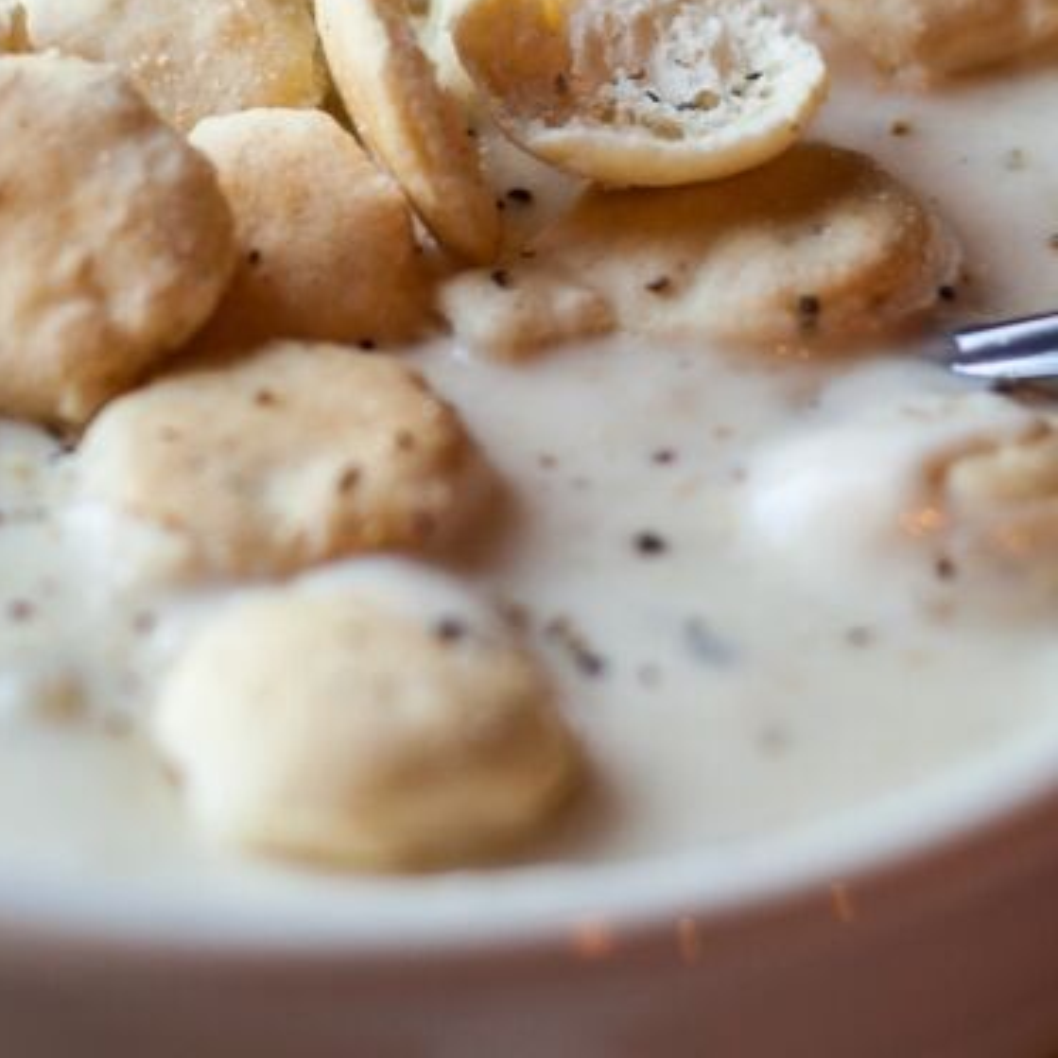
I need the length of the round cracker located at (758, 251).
2.3 centimetres
